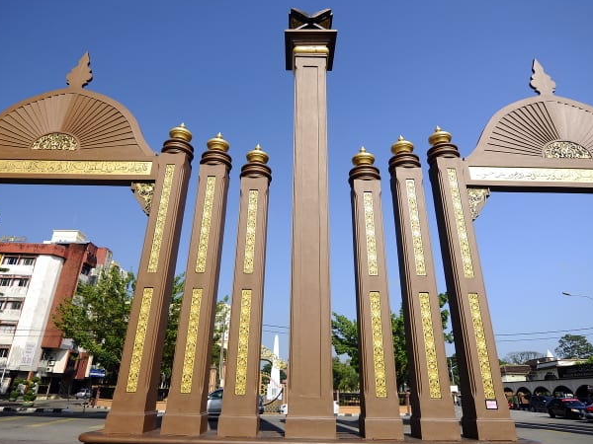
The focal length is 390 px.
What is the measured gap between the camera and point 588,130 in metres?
7.88

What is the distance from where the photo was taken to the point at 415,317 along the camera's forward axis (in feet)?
20.3

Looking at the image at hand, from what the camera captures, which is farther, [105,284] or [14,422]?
[105,284]

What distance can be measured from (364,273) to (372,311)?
607 mm

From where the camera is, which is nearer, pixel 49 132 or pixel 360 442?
pixel 360 442

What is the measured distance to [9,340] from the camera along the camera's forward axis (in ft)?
94.9

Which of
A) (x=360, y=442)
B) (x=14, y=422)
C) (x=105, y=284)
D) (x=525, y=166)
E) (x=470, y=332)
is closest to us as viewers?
(x=360, y=442)

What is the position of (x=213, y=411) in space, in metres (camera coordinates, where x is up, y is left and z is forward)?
(-5.96, 2.58, 12.37)

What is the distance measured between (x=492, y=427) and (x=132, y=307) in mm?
5647

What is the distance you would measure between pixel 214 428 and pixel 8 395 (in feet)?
94.0

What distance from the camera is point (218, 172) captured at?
7.16m

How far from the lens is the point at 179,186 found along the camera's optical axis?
23.1ft

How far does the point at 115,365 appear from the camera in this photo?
733 inches

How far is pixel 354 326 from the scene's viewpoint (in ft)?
67.6

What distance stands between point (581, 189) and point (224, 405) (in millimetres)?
7433

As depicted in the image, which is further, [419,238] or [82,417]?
[82,417]

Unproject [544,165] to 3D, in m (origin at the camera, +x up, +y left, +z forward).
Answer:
(1.09, -4.74, 7.43)

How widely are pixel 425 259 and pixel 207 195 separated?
12.9ft

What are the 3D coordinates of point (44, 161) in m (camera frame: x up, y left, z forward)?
(1.17, 4.83, 7.63)

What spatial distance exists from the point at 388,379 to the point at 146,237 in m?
4.51

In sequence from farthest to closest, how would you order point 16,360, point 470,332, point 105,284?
point 16,360 → point 105,284 → point 470,332

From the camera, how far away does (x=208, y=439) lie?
523 cm

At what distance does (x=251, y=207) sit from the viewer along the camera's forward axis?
6.91 m
